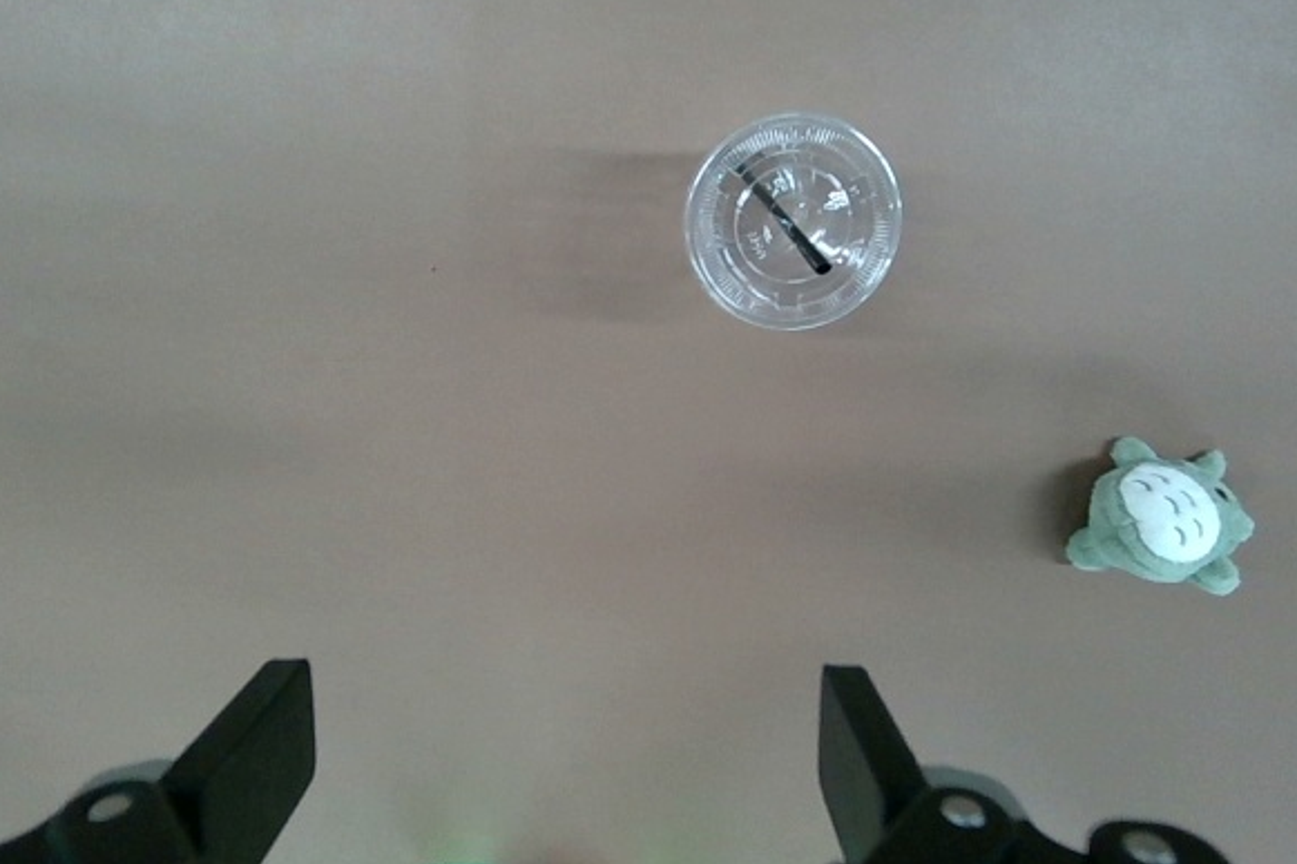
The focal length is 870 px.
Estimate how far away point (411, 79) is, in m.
0.509
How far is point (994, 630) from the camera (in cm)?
61.3
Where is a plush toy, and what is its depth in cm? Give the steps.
Location: (1166, 519)
Edges: (1092, 499), (1252, 529)
Apparent size = √((1252 - 1092)² + (529 - 499)²) = 163 px
True size ≈ 10.5 cm
Distance = focal length · true size / apparent size = 870 · 10.5 / 163 = 56.0 cm
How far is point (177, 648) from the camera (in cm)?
61.5
